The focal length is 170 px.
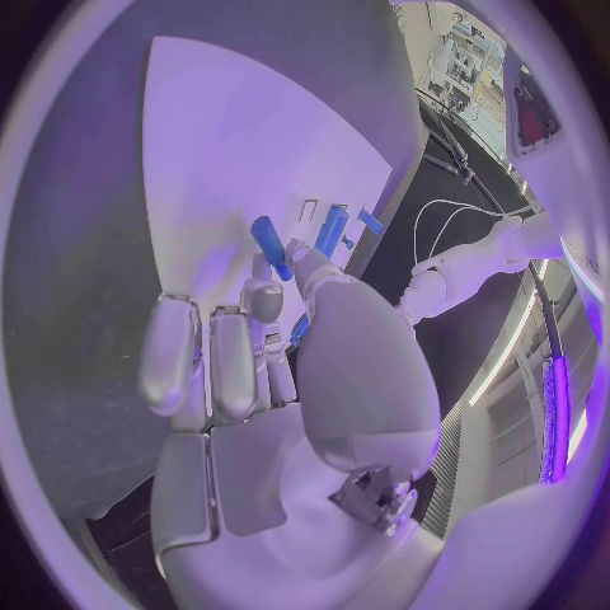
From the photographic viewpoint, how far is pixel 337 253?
0.298 m

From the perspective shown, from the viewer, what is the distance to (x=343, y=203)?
0.212m

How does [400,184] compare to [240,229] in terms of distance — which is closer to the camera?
[240,229]

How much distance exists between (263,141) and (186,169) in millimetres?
50

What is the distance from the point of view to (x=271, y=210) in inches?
5.09

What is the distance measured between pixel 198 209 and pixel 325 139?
0.378 feet

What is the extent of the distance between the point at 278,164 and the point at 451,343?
1191mm

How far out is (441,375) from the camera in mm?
860

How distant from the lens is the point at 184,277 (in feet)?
0.336

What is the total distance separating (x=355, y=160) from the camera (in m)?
0.174

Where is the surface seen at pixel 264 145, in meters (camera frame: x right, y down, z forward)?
(-0.022, -0.082, 0.091)

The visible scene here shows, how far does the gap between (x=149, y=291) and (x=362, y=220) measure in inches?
11.49

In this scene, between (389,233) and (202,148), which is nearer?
(202,148)

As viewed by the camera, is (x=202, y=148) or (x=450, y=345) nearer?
(x=202, y=148)

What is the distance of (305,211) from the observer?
0.504 ft

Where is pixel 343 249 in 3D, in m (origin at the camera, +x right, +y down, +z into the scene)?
(0.087, -0.085, 0.319)

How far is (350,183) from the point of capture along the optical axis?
0.641 ft
